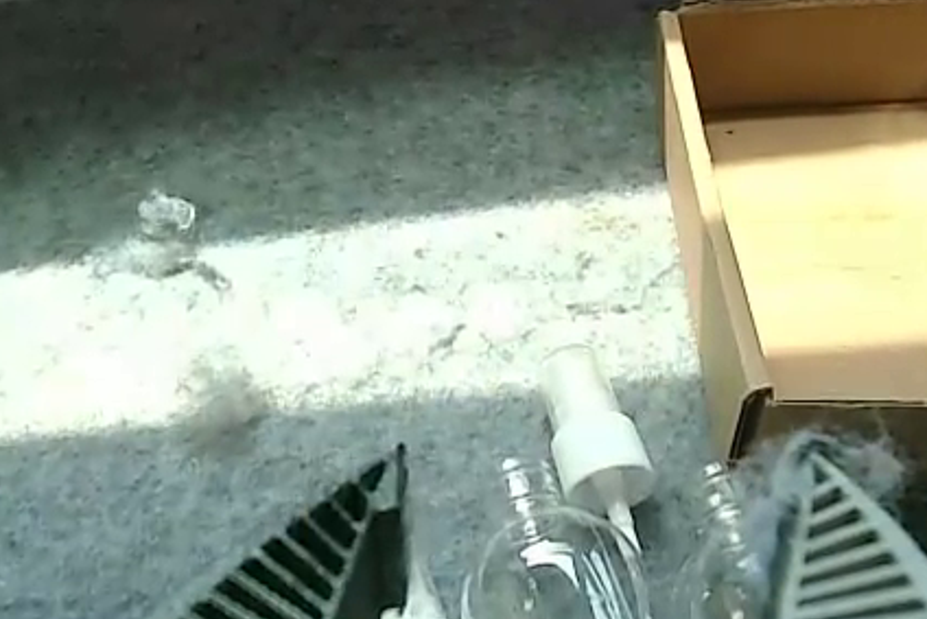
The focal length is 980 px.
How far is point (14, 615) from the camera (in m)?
0.242
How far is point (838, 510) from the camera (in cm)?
10.8
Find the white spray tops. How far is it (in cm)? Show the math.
Location: (600, 436)
Edges: (554, 459), (637, 431)
Apparent size = √((637 − 554)² + (459 − 431)²) = 88 px
Actual size ≈ 2.1 cm
Distance from the camera = focal length × actual size ÷ apparent size = 980 × 2.1 ÷ 88 = 23.4 cm
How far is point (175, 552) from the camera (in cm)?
24.9
